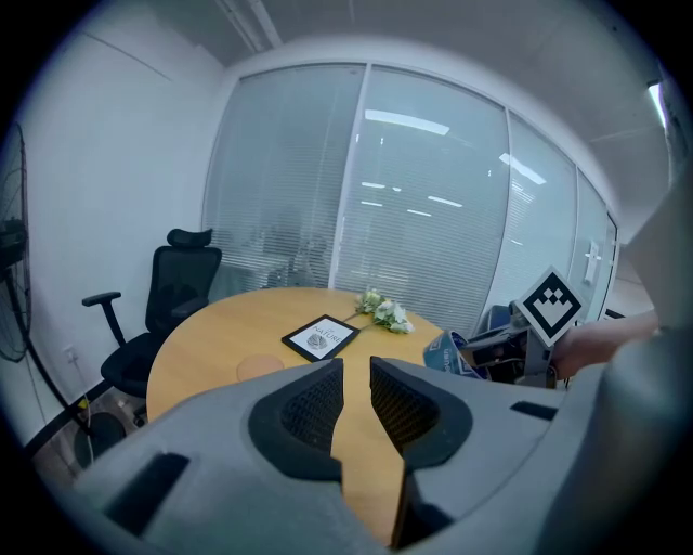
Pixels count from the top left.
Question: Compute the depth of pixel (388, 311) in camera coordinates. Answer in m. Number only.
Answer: 0.623

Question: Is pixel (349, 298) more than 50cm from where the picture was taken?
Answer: yes

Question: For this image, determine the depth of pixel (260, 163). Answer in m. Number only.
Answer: 0.872

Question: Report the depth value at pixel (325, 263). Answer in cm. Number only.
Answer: 99.8

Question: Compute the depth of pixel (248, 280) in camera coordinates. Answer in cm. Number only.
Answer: 106.5

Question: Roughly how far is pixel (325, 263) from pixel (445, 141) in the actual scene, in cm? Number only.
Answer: 109.9

